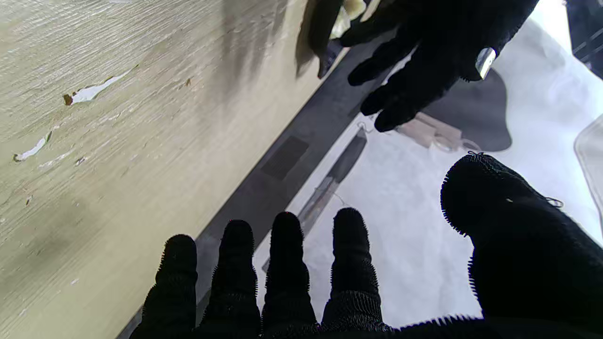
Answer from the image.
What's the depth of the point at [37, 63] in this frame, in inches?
I'd say 3.8 inches.
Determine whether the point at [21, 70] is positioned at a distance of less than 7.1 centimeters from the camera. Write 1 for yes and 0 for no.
0
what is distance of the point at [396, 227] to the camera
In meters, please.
Maybe 0.497 meters.
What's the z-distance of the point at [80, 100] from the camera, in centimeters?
12.1 centimeters.
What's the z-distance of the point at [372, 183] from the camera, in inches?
Approximately 21.5 inches.
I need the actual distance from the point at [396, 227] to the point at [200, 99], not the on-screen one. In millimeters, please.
roughly 432 millimeters
